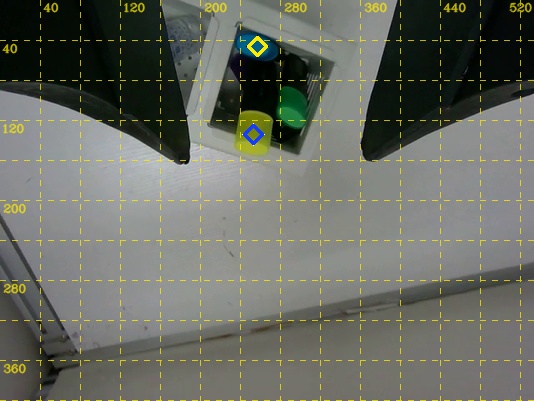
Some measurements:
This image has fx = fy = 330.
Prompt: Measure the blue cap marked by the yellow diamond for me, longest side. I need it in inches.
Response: around 1.2 inches

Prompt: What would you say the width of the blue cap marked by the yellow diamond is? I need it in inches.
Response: around 0.6 inches

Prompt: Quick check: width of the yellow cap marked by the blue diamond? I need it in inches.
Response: around 1.0 inches

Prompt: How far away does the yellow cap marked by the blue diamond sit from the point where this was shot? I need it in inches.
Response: around 9.2 inches

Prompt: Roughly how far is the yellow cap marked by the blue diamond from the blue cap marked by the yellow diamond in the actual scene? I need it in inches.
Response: around 2.4 inches

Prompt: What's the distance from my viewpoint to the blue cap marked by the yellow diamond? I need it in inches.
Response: around 8.8 inches

